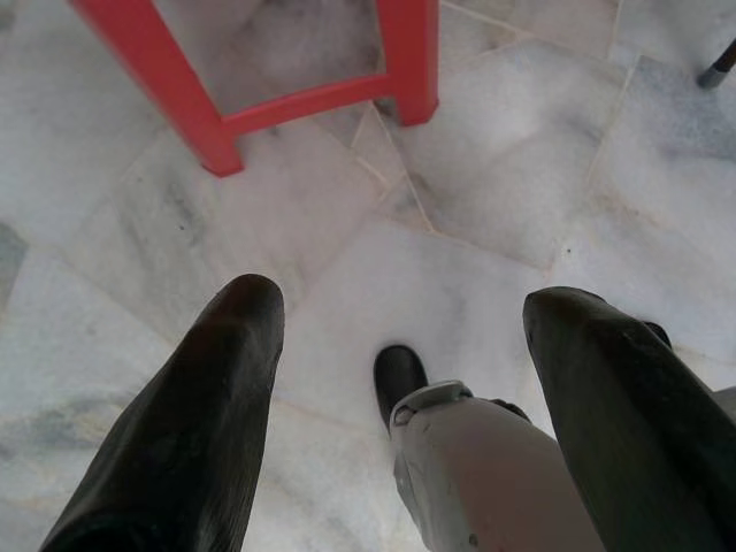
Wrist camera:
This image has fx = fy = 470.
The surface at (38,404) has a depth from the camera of 65 centimetres.
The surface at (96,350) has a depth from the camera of 65 centimetres.
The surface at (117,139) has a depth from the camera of 66 centimetres.
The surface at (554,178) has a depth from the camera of 64 centimetres.
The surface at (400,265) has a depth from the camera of 64 centimetres.
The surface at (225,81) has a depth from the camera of 66 centimetres.
